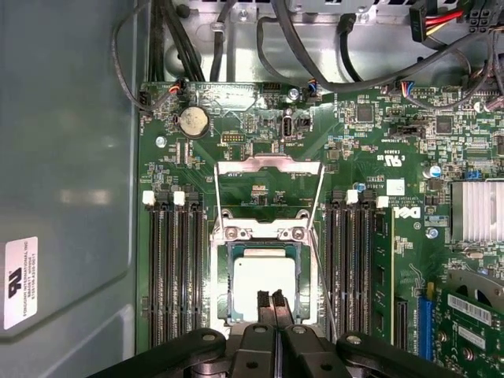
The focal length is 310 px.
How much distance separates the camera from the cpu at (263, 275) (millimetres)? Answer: 218 millimetres
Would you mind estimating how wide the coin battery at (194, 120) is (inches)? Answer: 0.9 inches
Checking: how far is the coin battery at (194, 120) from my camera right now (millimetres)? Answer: 222 millimetres
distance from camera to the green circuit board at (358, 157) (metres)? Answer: 0.229 metres
